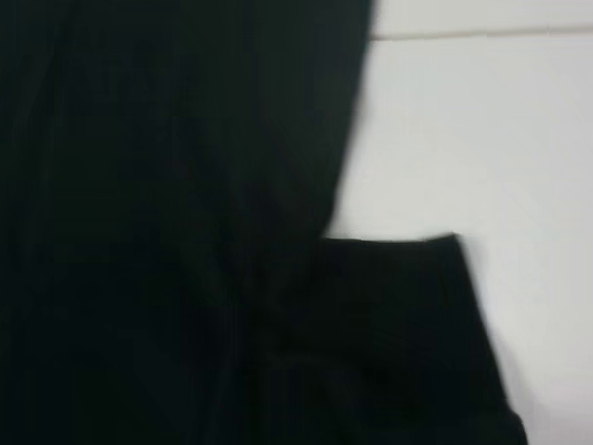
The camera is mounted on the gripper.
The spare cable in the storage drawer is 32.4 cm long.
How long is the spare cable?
32.4 cm
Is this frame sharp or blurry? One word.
Blurry
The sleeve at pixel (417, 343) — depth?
10.6 inches
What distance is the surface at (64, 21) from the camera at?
17.6 inches
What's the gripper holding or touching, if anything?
No gripper is visible in this frame, so I can't see it holding or touching anything.
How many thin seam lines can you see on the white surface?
There is one thin line, near the top right.
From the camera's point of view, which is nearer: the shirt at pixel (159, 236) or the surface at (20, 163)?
the shirt at pixel (159, 236)
